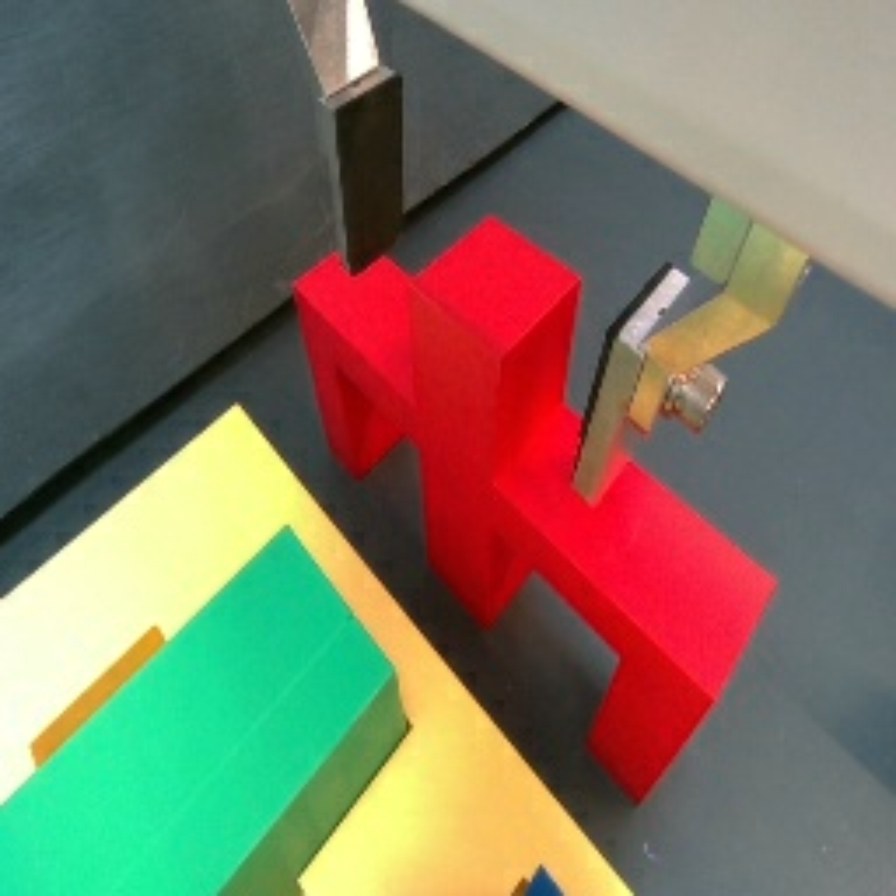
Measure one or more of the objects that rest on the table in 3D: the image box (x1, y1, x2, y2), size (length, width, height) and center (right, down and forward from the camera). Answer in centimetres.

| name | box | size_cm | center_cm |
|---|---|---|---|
| red block | [294, 220, 774, 798] | [15.0, 3.1, 10.0] | [1.3, 0.4, 16.9] |

